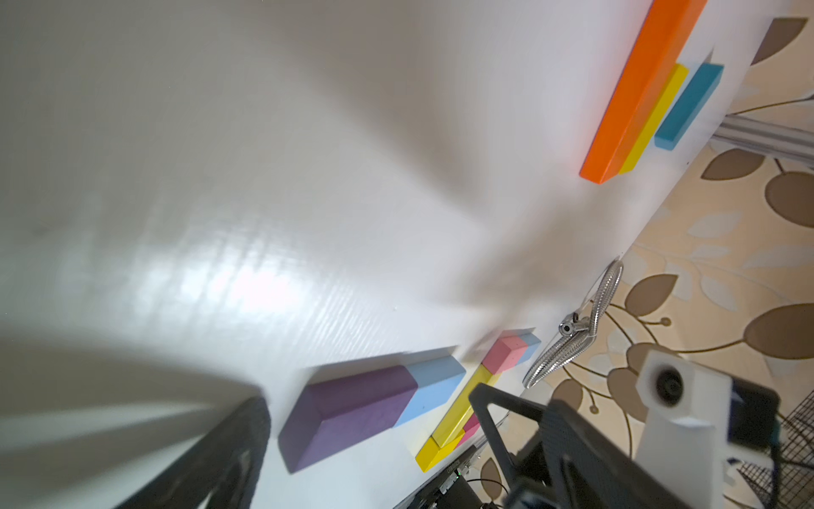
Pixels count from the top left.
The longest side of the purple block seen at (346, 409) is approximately 64 millimeters.
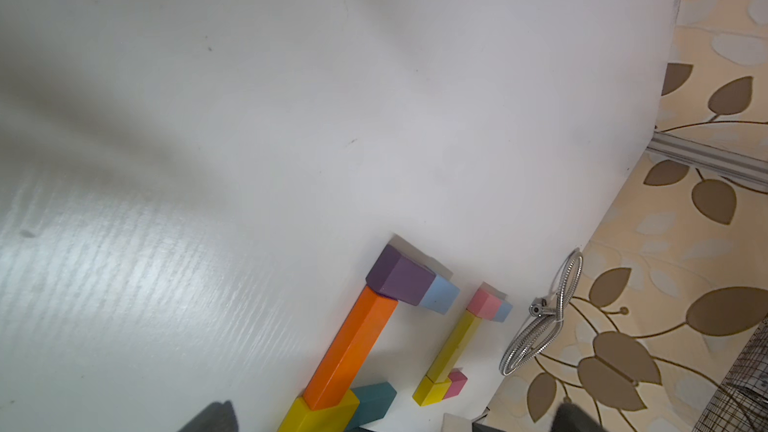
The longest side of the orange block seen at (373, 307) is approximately 90 millimeters.
